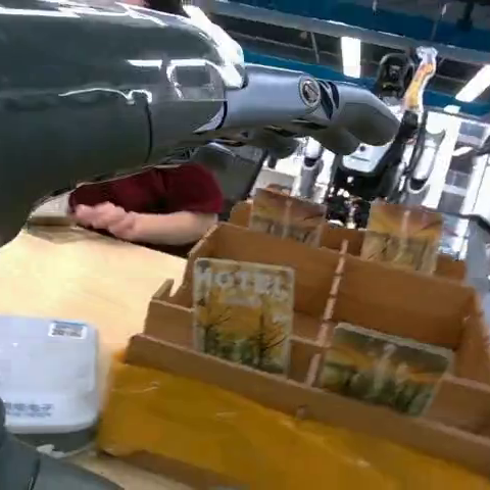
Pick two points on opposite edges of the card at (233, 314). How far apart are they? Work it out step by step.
Actual span ≈ 5.3 cm
Opposite edges: (194, 310), (292, 321)
Span in pixels = √((292 − 194)² + (321 − 310)²) = 99 px
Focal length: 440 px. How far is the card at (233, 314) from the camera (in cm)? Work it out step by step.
Distance from the camera = focal length × actual span ÷ span in pixels = 440 × 5.3 ÷ 99 = 23.6 cm
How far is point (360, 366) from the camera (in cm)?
20.6
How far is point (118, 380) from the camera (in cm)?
22.2
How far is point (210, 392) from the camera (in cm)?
21.9
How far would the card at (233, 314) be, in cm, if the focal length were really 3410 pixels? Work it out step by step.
Distance from the camera = focal length × actual span ÷ span in pixels = 3410 × 5.3 ÷ 99 = 182.6 cm
